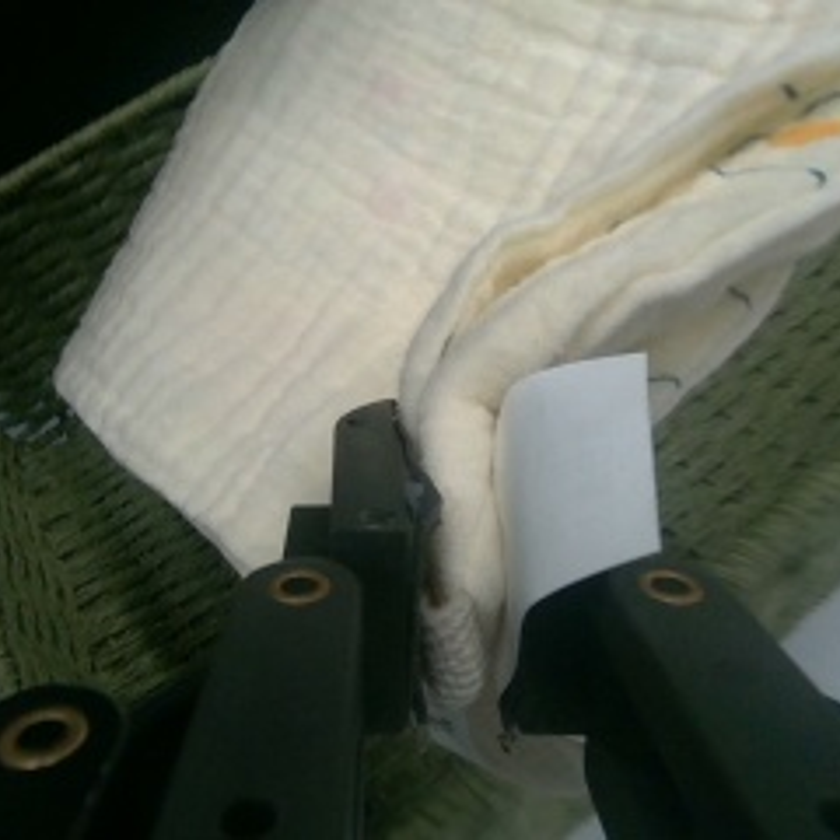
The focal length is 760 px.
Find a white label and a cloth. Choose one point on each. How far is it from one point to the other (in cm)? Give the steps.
White label: pixel (575, 474), depth ≈ 8.1 cm
Cloth: pixel (365, 225), depth ≈ 15.2 cm
Gap in the image plane ≈ 5.0 cm
Depth gap = 15.2 − 8.1 = 7.1 cm
Straight-line distance = √(gap in the image plane² + depth gap²) = √(5.0² + 7.1²) = 8.7 cm
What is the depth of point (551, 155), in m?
0.129
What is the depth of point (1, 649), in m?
0.205
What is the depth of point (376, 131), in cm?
15.8
